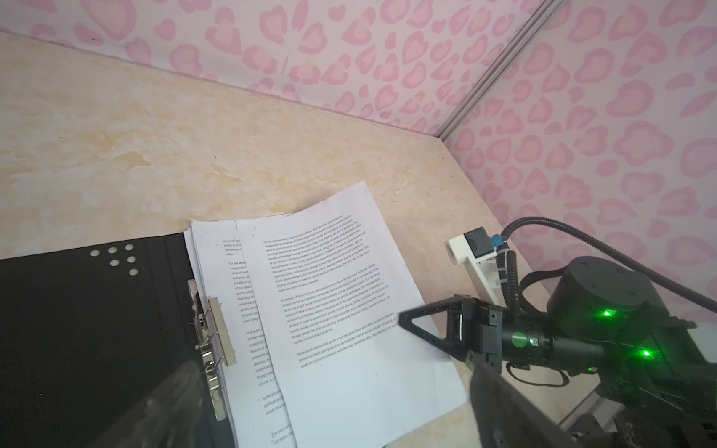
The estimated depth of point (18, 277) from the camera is 23 centimeters.
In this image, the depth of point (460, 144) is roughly 97 centimeters.
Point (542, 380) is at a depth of 54 centimeters.
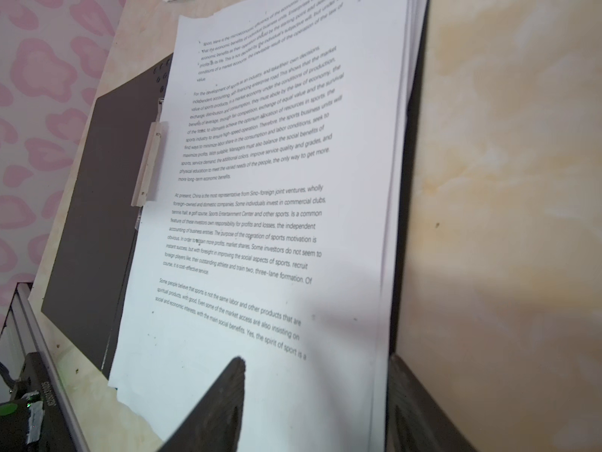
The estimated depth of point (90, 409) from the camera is 24 centimeters.
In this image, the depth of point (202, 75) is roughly 23 centimeters.
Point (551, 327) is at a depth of 8 centimeters.
